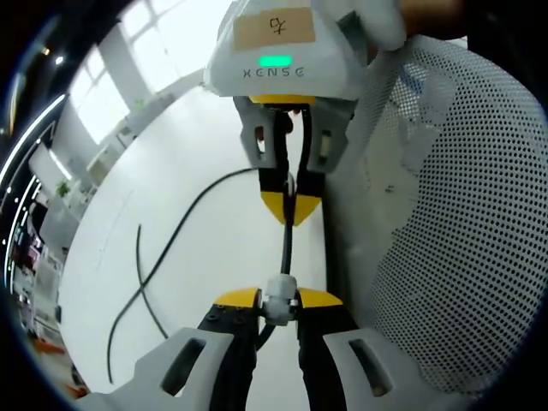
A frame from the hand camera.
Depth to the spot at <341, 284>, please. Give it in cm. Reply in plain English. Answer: From where the picture was taken, the spot at <341, 284> is about 19 centimetres away.
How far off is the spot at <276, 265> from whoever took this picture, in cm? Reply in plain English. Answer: The depth of the spot at <276, 265> is 22 centimetres.
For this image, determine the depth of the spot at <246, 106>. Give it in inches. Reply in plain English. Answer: In camera coordinates, the spot at <246, 106> has a depth of 4 inches.
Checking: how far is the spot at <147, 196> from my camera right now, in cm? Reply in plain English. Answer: The spot at <147, 196> is at a depth of 40 centimetres.
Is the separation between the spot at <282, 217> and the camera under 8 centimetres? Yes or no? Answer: no
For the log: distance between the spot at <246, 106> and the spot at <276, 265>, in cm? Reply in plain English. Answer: A string stretched from the spot at <246, 106> to the spot at <276, 265> would measure 18 centimetres.
